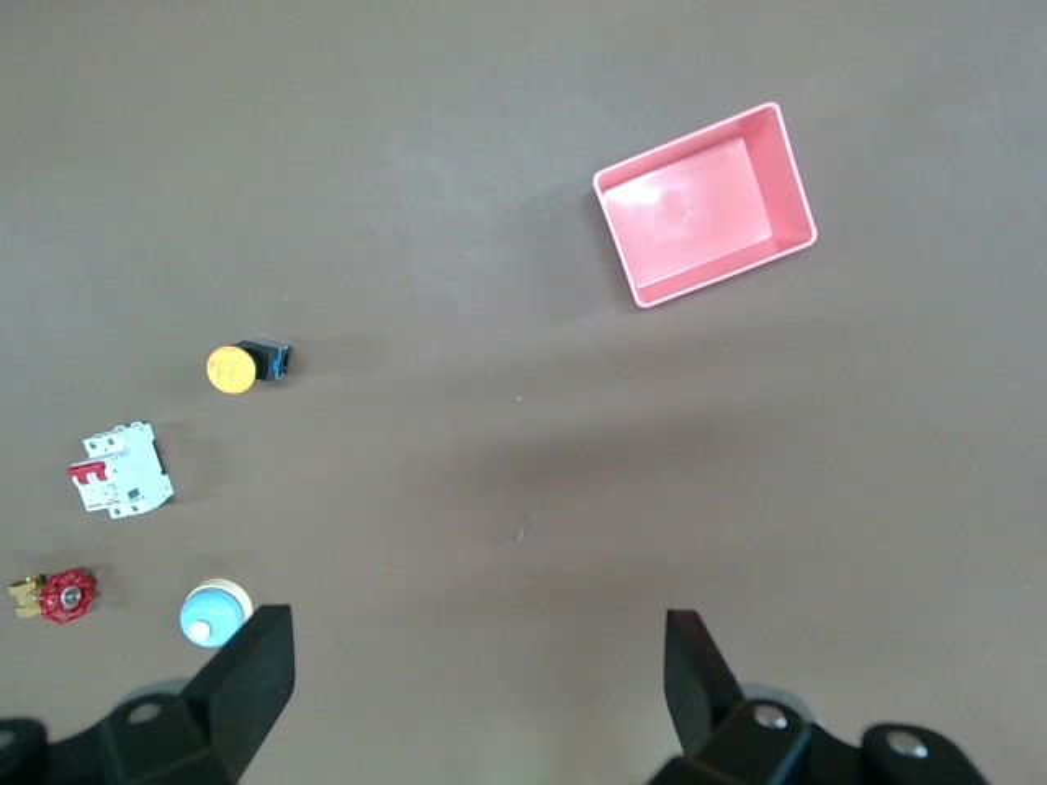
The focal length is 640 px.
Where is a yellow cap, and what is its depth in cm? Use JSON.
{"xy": [231, 367], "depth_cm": 50.0}
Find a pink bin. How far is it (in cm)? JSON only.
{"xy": [710, 205], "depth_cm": 53.7}
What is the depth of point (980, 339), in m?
0.552
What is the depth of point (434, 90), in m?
0.526
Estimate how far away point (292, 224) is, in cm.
55.3
